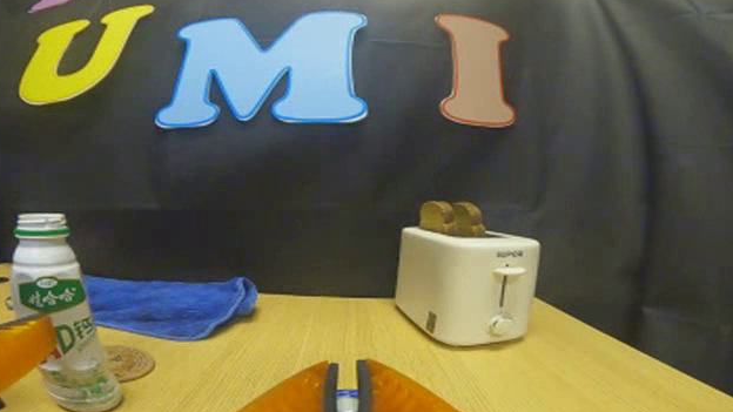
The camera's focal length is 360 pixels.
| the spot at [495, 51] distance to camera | 24.1 in |
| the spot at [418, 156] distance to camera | 23.5 in |
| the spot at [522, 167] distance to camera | 24.6 in |
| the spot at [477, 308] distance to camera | 15.4 in |
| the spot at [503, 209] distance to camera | 24.5 in |
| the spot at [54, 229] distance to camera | 6.2 in |
